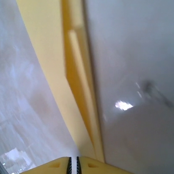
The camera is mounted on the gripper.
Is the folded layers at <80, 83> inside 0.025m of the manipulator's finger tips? Nope
